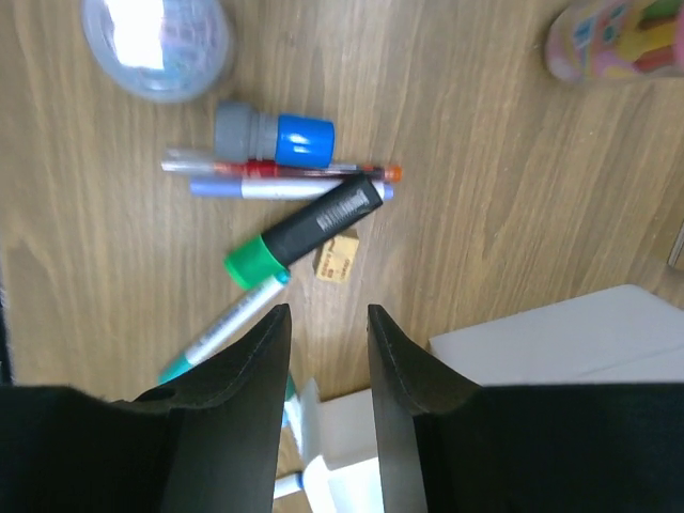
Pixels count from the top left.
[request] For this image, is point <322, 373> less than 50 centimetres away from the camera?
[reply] Yes
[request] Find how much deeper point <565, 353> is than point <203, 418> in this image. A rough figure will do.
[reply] The gap is 21 centimetres.
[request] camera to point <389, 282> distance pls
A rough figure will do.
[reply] Maybe 30 centimetres.
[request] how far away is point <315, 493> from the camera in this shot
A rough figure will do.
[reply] I'd estimate 26 centimetres.
